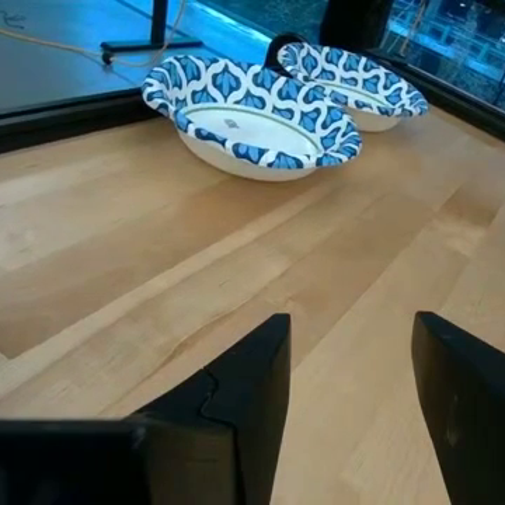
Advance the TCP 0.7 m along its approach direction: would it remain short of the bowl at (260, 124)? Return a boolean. False
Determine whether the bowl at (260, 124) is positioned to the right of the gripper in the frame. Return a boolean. False
